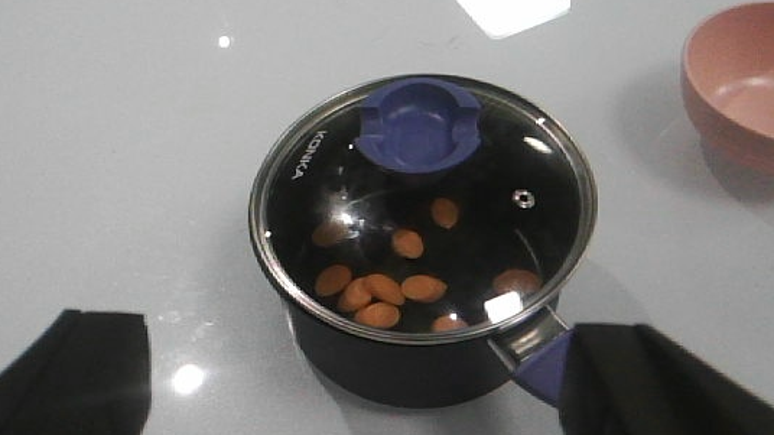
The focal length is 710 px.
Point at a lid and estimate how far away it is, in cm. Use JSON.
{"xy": [425, 227], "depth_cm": 39.4}
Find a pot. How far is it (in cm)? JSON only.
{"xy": [396, 356], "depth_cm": 32.9}
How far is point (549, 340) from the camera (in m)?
0.32
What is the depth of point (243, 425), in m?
0.39
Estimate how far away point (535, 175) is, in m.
0.38
